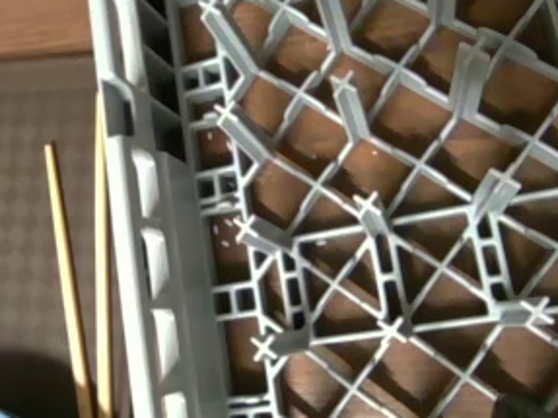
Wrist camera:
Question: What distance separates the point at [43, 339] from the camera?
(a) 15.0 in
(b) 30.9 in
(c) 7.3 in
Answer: (a)

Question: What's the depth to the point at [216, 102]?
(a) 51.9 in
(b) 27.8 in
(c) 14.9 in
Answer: (c)

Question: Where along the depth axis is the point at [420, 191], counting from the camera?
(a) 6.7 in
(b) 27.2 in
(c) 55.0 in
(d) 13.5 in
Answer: (d)

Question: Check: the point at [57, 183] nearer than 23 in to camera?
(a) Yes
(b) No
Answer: (a)

